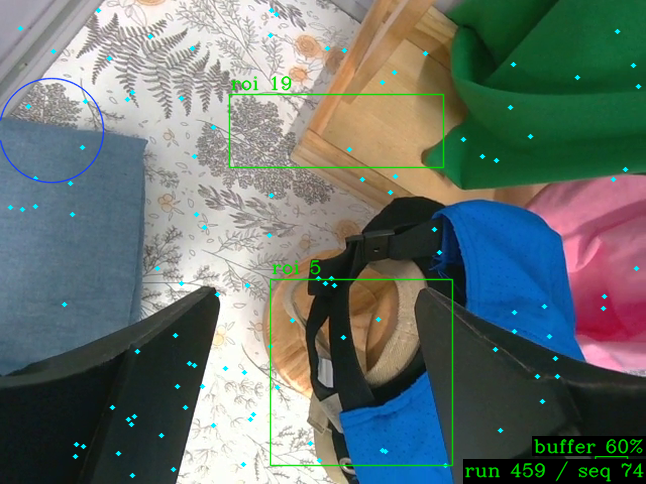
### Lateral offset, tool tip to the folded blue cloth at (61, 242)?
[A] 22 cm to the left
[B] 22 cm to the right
A

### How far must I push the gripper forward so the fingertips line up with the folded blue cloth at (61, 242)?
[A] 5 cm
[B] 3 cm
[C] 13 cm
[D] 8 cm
C

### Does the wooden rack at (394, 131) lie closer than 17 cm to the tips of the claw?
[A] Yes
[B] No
B

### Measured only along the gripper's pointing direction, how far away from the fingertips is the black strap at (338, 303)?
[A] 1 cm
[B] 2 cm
B

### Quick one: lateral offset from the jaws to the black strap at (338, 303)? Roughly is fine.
1 cm to the right

